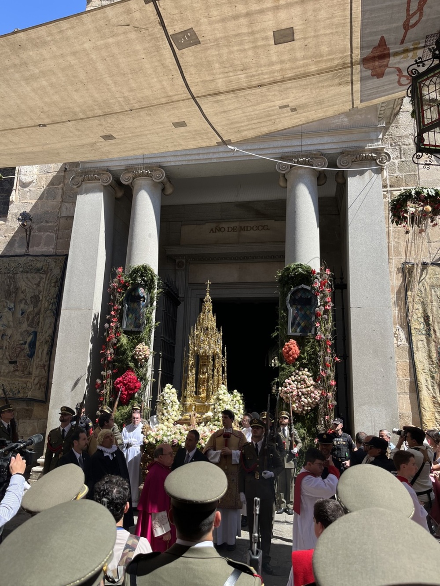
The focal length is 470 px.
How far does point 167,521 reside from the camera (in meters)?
4.94

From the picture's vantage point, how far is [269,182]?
13.8 m

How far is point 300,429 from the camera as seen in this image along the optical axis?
9406mm

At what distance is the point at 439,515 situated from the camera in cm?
501

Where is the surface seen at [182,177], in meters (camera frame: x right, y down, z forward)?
(-1.04, -3.23, 13.03)

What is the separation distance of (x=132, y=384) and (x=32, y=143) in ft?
20.5

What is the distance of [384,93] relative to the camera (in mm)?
5148

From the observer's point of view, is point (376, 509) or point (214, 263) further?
point (214, 263)

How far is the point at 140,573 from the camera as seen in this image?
2045 millimetres

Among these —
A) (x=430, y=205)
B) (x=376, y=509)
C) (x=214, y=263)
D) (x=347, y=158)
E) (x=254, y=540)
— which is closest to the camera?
(x=376, y=509)

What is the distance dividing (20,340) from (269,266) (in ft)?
25.2

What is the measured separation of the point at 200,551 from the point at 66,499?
1.05 m

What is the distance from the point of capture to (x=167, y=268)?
1552cm

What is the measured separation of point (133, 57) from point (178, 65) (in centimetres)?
43

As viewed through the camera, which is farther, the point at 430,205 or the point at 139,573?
the point at 430,205

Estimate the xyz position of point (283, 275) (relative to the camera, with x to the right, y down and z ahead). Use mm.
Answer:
(1444, -400, 10570)

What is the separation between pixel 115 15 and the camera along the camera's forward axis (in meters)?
3.95

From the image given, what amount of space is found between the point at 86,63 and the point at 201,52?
109cm

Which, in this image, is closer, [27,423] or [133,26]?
[133,26]

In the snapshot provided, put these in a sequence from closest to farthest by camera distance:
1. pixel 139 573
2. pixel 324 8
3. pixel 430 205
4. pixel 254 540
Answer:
1. pixel 139 573
2. pixel 254 540
3. pixel 324 8
4. pixel 430 205

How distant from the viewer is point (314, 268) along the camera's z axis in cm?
1065

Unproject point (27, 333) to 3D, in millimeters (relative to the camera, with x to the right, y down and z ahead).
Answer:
(-5418, 1152, 13102)

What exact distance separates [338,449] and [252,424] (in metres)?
2.62
